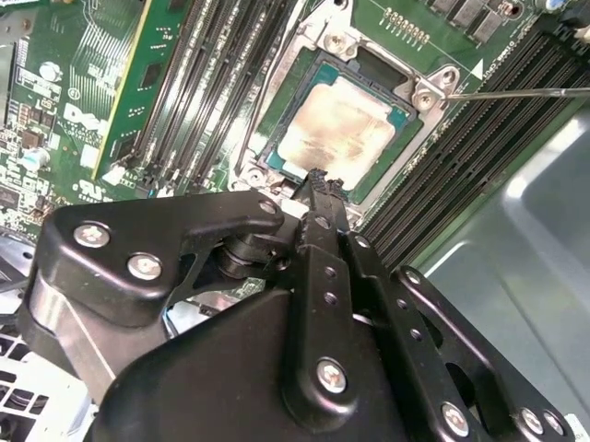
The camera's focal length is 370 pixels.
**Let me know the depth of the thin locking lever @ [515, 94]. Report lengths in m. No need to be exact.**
The distance between the lens and the thin locking lever @ [515, 94] is 0.13m.

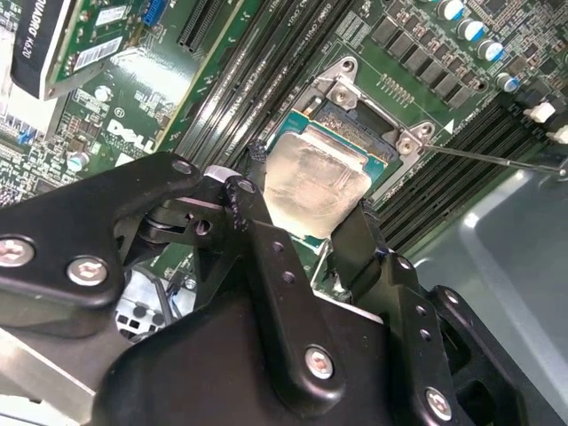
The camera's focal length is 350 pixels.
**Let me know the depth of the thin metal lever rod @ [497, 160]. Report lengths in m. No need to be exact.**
The distance between the lens and the thin metal lever rod @ [497, 160] is 0.19m.

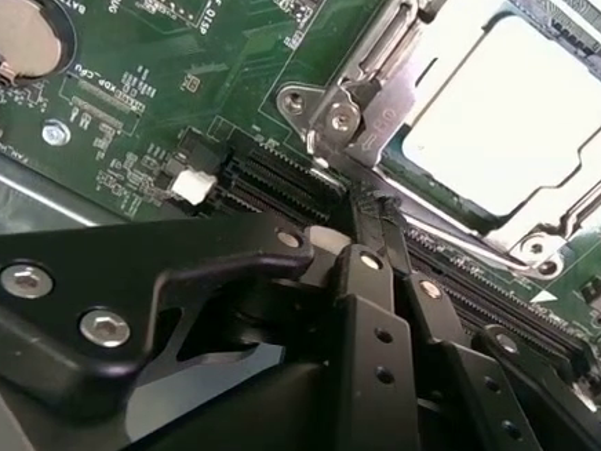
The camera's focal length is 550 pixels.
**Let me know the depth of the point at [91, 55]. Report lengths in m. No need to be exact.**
The distance between the lens and the point at [91, 55] is 0.15m.

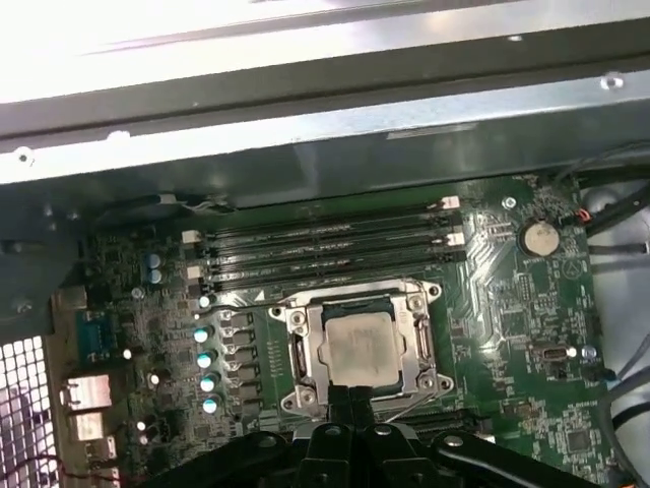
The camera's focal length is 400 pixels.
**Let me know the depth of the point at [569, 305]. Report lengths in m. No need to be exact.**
The distance between the lens and the point at [569, 305] is 0.24m.

